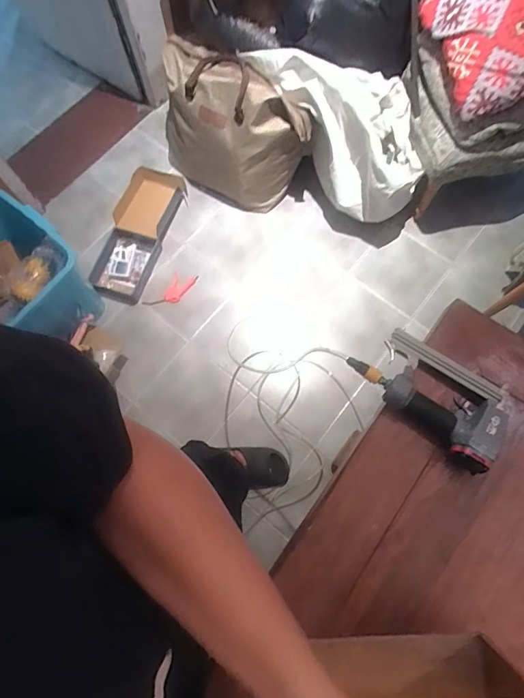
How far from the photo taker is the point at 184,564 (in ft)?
1.048

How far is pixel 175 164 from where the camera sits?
1715 mm

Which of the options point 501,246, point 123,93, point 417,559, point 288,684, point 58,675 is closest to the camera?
point 288,684

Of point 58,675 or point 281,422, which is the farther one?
point 281,422

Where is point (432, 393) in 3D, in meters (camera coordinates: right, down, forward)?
(0.292, 0.077, 0.714)

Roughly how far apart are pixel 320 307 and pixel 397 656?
3.826ft

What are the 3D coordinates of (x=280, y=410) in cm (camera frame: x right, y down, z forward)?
(6.7, 21.7, 147.5)

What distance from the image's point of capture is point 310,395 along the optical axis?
4.866ft

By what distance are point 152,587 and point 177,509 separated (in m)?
0.073

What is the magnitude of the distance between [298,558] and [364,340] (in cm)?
99.0

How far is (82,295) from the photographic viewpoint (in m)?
1.479

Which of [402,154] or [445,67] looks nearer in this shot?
[445,67]

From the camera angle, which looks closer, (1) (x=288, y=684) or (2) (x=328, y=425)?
(1) (x=288, y=684)

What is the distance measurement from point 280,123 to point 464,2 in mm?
609

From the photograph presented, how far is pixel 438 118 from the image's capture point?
1350 millimetres

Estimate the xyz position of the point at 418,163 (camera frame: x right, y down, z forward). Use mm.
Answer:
(549, -649, 1456)

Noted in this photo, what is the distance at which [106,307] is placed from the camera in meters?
1.547

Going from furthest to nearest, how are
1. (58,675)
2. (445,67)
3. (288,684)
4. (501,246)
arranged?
(501,246) → (445,67) → (58,675) → (288,684)

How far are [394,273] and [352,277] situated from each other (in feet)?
0.528

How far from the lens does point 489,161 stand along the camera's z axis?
1.390 m

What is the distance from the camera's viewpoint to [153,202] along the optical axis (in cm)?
167.7

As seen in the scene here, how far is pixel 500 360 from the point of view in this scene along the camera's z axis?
29.34 inches

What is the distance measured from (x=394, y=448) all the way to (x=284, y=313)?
3.078ft
